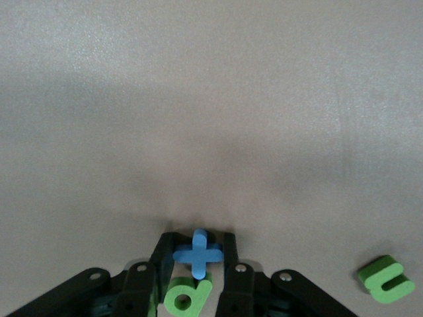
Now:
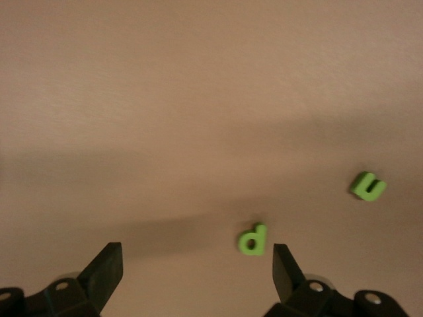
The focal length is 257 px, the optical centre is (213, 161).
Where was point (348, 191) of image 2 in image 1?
[353, 276]
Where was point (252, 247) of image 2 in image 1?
[183, 306]
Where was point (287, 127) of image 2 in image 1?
[299, 149]
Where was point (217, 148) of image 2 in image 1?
[181, 143]
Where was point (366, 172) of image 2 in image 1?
[392, 260]
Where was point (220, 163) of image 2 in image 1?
[178, 167]
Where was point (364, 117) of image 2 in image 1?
[422, 176]
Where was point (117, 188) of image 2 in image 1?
[8, 149]
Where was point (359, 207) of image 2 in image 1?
[360, 302]
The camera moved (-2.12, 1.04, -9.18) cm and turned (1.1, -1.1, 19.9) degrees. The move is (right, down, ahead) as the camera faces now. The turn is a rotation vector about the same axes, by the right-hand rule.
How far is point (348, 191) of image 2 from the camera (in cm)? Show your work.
Match in image 1: (353, 276)
Lens distortion: small
Without the rotation = (353, 276) rotated by (-1.1, 1.1, -19.9) degrees = (393, 227)
Parallax in x = 393 - 348 = 45 px
Pixels from centre = 393 - 213 = 180 px
Depth = (focal length * move right - pixels from centre * move ahead) / parallax = (257 * (-2.12) - 180 * (-9.18)) / 45 = (-544.84 - (-1652.4)) / 45 = 1107.56 / 45 = 24.6 cm
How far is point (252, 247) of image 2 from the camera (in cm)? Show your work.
Match in image 1: (183, 306)
Lens distortion: small
Without the rotation = (183, 306) rotated by (-1.1, 1.1, -19.9) degrees = (240, 313)
Parallax in y = 313 - 247 = 66 px
Pixels from centre = 313 - 161 = 152 px
Depth = (focal length * move down - pixels from centre * move ahead) / parallax = (257 * 1.04 - 152 * (-9.18)) / 66 = (267.28 - (-1395.36)) / 66 = 1662.64 / 66 = 25.2 cm
